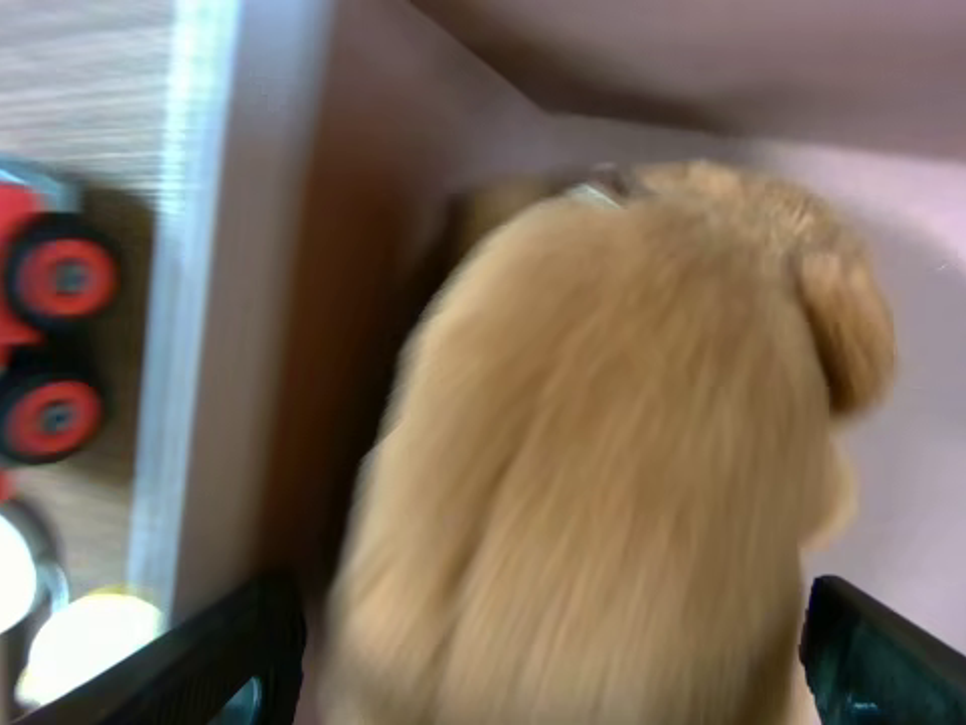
[INFO] gripper advance to level with the red toy truck at pixel 23,264 (centimeters): 9.3
[INFO] the tan plush toy at pixel 604,476 distance from lens (centimeters): 7.3
[INFO] gripper lateral delta to the tan plush toy at pixel 604,476 (centimeters; positive means right): 0.5
[INFO] left/right shift for the red toy truck at pixel 23,264 (centimeters; positive means right): -14.4
[INFO] up-down alignment to the red toy truck at pixel 23,264, tool frame (centimeters; count down as positive): -2.3
